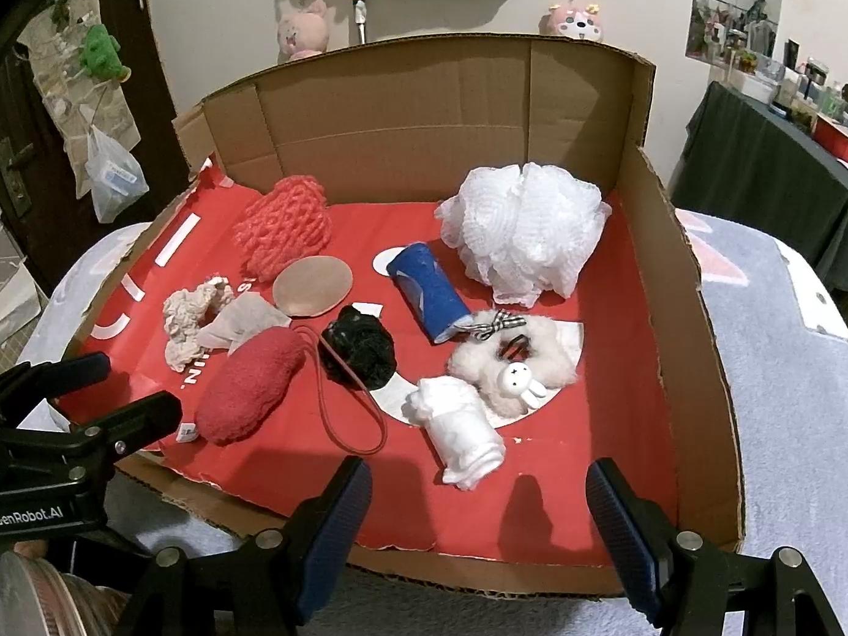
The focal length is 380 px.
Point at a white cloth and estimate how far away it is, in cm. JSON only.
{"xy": [443, 404], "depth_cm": 16.0}
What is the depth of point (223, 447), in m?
0.165
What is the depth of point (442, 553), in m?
0.141
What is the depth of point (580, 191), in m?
0.193
